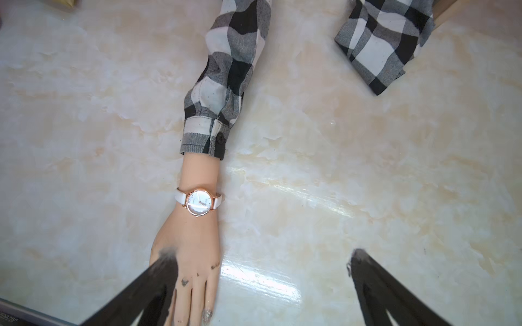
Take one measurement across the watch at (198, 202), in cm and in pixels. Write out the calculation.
Physical size ≈ 5.2 cm
Edge pixels: (175, 195), (216, 208)
Apparent size = √((216 − 175)² + (208 − 195)²) = 43 px
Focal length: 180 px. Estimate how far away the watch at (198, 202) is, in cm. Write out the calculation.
Distance from the camera = focal length × physical size ÷ apparent size = 180 × 5.2 ÷ 43 = 21.8 cm
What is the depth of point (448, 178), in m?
0.280
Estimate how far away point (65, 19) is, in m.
0.276
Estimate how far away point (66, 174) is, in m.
0.254
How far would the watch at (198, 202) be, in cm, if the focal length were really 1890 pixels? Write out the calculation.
Distance from the camera = focal length × physical size ÷ apparent size = 1890 × 5.2 ÷ 43 = 228.6 cm
